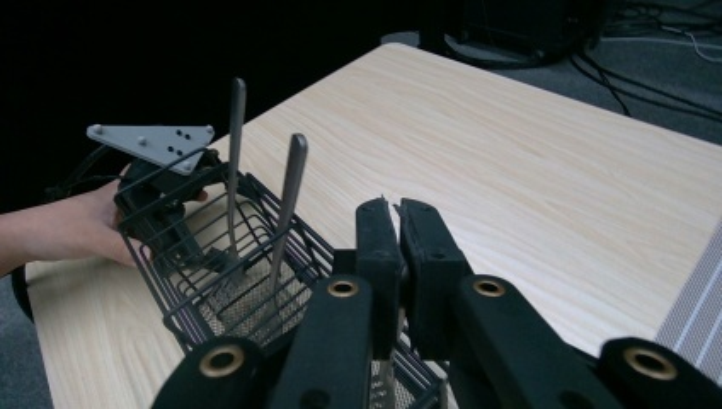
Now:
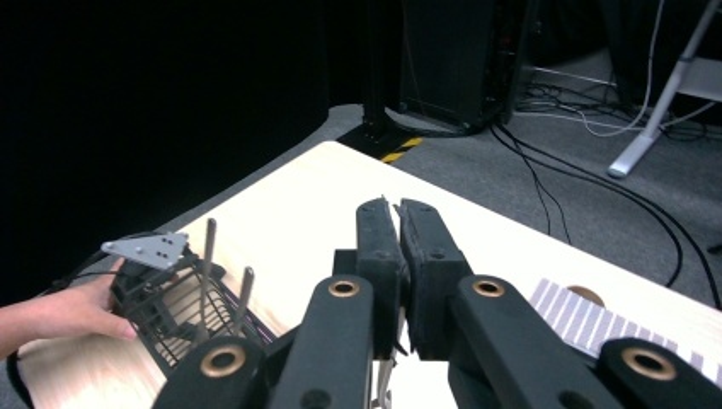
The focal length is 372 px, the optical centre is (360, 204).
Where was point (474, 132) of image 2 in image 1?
[549, 62]
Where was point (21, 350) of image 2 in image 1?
[28, 274]
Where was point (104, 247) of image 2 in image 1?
[90, 132]
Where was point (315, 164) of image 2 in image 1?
[376, 68]
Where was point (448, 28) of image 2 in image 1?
out of view
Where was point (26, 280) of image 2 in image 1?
hidden
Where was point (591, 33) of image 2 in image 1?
out of view
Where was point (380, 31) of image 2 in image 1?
out of view
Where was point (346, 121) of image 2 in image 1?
hidden
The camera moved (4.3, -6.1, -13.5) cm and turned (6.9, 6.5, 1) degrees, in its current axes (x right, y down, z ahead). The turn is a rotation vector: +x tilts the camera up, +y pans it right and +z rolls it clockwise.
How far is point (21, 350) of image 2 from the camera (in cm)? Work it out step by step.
Same point in image 1: (28, 274)
Lens distortion: small
Corrected for the turn = (28, 274) rotated by (-6.9, -6.5, -1) degrees = (-69, 341)
Parallax in x = -69 − 21 = -90 px
Pixels from centre = -69 − 360 = -429 px
Depth = (focal length × move right − pixels from centre × move ahead) / parallax = (372 × 4.3 − (-429) × (-13.5)) / (-90) = (1599.6 − 5791.5) / (-90) = -4191.9 / (-90) = 46.6 cm
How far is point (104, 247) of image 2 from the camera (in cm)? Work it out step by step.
Same point in image 1: (90, 132)
Lens distortion: small
Corrected for the turn = (90, 132) rotated by (-6.9, -6.5, -1) degrees = (24, 178)
Parallax in x = 24 − 104 = -80 px
Pixels from centre = 24 − 360 = -336 px
Depth = (focal length × move right − pixels from centre × move ahead) / parallax = (372 × 4.3 − (-336) × (-13.5)) / (-80) = (1599.6 − 4536) / (-80) = -2936.4 / (-80) = 36.7 cm
